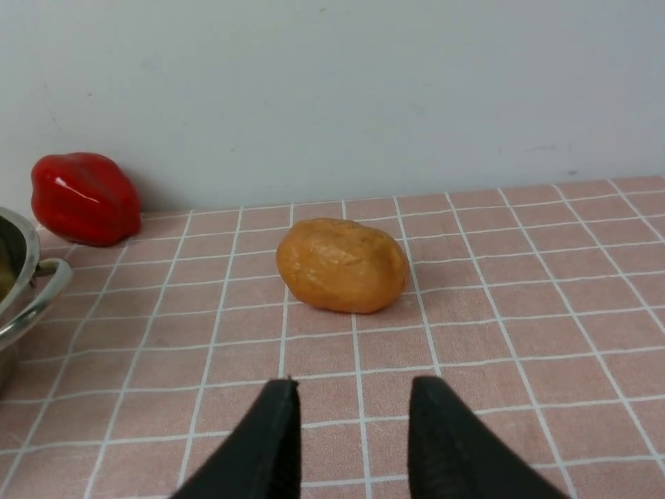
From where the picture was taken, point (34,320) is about 326 millimetres away.
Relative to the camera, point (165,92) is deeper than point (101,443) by 206 millimetres.
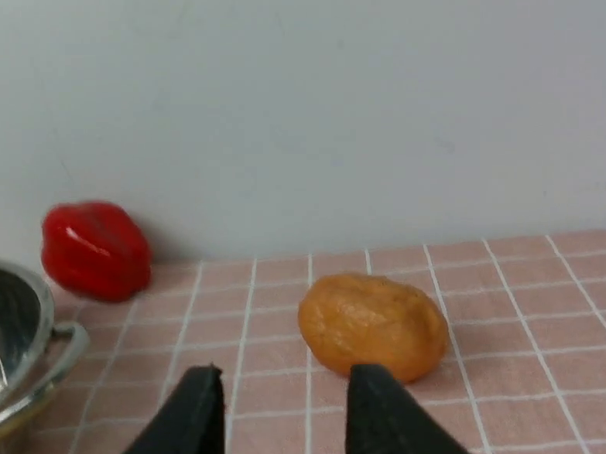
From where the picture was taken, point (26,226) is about 627 millimetres away.
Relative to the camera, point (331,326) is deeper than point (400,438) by 332 millimetres.
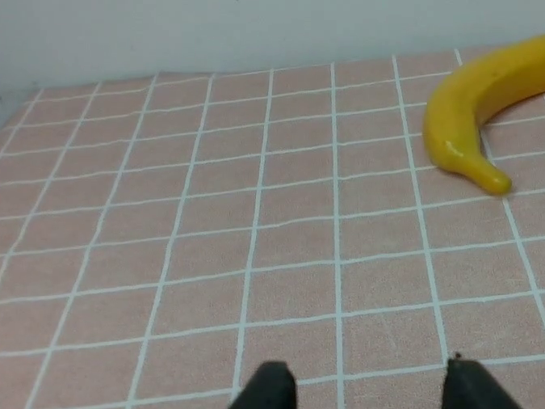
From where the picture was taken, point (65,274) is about 389 millimetres away.
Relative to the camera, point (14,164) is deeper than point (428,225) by 127 millimetres.
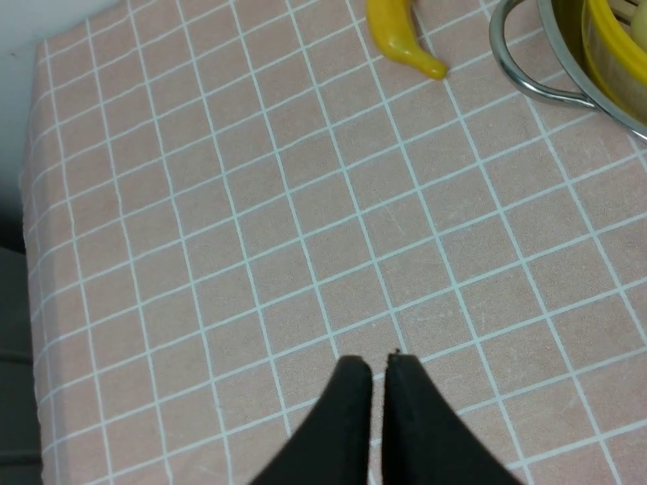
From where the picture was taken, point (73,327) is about 473 millimetres away.
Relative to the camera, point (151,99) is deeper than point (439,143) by 95 millimetres.
